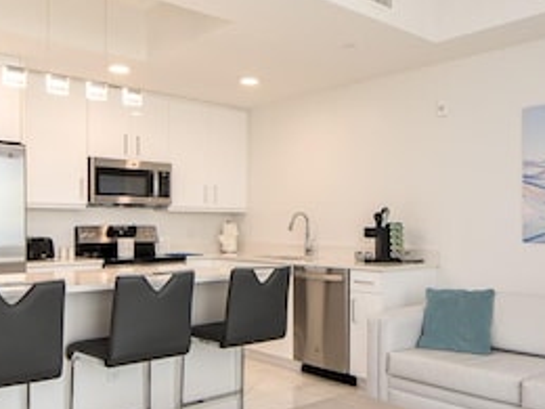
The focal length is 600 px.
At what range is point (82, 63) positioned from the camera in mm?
4975

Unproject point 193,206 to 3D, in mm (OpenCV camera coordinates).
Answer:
(-731, 9, 6251)

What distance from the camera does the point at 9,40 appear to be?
14.5ft

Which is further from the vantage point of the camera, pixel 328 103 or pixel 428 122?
pixel 328 103

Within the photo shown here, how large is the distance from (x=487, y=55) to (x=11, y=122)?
354cm

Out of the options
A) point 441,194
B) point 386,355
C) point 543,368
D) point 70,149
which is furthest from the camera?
point 70,149

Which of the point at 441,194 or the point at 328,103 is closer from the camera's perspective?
the point at 441,194

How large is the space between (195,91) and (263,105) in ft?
2.70

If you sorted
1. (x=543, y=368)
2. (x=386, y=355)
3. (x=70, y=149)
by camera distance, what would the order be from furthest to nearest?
(x=70, y=149) > (x=386, y=355) > (x=543, y=368)

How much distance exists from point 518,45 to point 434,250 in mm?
1662

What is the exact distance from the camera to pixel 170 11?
182 inches

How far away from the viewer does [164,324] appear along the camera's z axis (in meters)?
3.13

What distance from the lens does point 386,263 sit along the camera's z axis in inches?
183

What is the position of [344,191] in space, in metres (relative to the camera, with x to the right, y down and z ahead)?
(0.68, -0.12, 5.40)

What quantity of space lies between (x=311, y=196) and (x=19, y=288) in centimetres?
332

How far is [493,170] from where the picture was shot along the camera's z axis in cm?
413

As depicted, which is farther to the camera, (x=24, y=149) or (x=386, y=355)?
(x=24, y=149)

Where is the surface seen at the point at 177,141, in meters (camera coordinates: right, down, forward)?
(-0.88, -0.63, 6.10)

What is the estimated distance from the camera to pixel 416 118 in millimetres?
4735

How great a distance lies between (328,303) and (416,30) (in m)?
2.19

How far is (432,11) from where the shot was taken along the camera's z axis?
12.9 ft

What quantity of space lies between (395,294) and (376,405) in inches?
71.8

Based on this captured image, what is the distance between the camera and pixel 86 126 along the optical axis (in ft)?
18.1
